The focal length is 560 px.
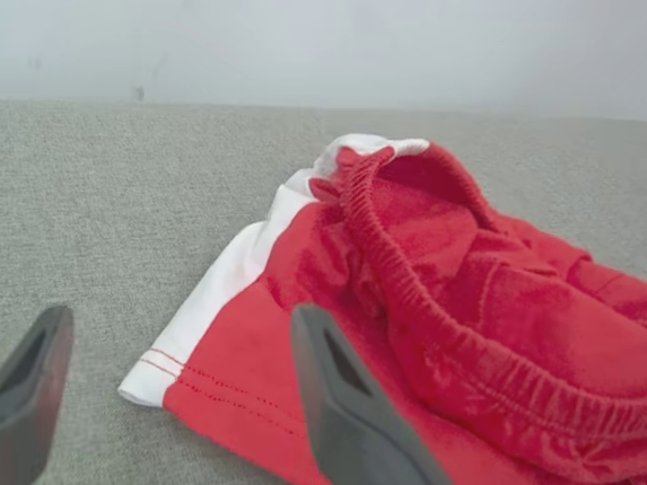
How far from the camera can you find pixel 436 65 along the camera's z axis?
0.628 meters

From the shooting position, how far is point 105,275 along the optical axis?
195 millimetres

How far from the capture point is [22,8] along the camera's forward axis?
37.6 cm

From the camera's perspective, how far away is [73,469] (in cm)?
14.3

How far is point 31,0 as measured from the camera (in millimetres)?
375

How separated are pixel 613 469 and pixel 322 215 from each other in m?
0.123

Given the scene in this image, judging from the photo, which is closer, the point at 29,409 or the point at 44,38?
the point at 29,409

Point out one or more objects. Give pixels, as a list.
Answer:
- shorts (526, 349)

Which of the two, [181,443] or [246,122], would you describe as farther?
[246,122]

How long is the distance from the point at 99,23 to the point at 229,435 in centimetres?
37.2

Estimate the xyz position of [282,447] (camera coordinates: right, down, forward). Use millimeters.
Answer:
(-12, 61, 166)

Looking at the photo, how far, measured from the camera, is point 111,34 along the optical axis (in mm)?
426

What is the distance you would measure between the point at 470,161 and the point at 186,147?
7.36 inches

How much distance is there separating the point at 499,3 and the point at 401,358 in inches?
19.78

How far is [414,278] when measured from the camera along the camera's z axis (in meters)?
0.200

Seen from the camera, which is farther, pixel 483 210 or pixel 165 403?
pixel 483 210

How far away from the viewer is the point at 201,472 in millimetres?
160

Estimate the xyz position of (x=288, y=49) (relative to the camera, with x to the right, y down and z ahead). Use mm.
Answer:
(-33, -176, 522)
